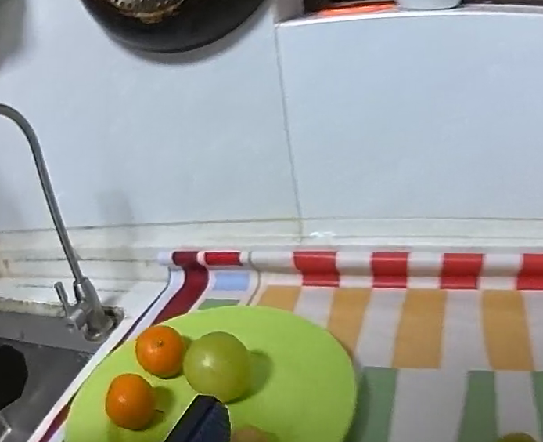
Question: How much distance separates the camera from the lime-green round plate near <319, 401>? In millimeters, please.
Answer: around 306 mm

Question: Camera-to-surface at <379, 378> range? In millimeters, please.
Answer: around 334 mm

Question: What is the depth value of the surface at <362, 413>? In millimeters, please.
Answer: around 307 mm

Question: how far is the surface at <30, 116> from the surface at <362, 413> in real life
In millimeters, please.
Answer: around 500 mm

Question: In the actual world, the surface at <103, 6> is how far from the lime-green round plate near <319, 401>? In millimeters, please.
Answer: around 381 mm

